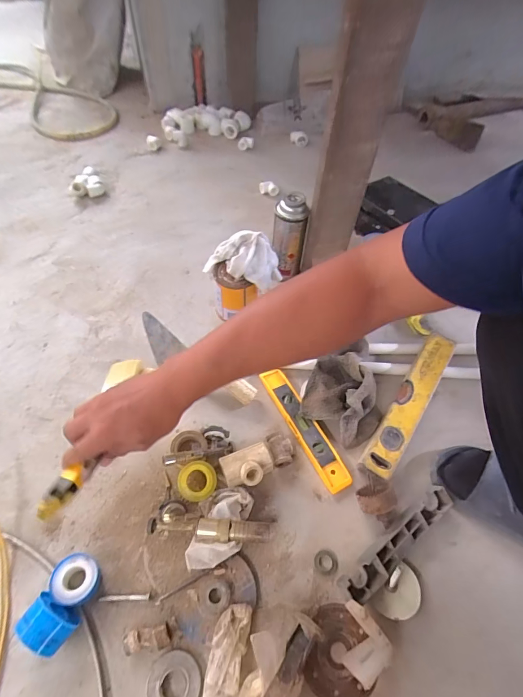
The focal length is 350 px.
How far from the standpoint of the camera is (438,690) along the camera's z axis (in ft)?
1.283

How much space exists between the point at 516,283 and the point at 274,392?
42.0cm

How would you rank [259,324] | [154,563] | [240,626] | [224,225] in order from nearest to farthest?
1. [259,324]
2. [240,626]
3. [154,563]
4. [224,225]

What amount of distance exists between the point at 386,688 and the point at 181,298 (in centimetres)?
66.6

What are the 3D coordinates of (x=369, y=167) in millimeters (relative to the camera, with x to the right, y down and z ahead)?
(178, -298, 577)

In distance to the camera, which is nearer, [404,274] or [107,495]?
[404,274]

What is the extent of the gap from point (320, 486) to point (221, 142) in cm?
123.0

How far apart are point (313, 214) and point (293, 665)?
0.635 meters

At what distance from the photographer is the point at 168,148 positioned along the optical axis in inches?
49.19

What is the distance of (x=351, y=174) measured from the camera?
1.946 feet

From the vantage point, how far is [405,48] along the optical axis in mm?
464

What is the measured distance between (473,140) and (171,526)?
142.4cm

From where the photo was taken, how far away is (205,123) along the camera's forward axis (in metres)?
1.356

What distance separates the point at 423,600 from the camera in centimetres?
44.9

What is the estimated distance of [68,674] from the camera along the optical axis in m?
0.393

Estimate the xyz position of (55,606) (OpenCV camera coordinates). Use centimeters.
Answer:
(-23.4, 29.3, 39.9)

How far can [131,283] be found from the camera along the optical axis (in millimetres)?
773

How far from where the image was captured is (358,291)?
0.327 m

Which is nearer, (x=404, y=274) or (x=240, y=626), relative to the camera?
(x=404, y=274)

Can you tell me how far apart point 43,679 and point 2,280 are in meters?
0.726

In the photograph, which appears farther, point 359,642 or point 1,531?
point 1,531

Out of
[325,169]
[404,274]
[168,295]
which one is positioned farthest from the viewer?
[168,295]

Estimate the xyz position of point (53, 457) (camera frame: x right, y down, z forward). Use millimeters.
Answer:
(-314, 165, 531)
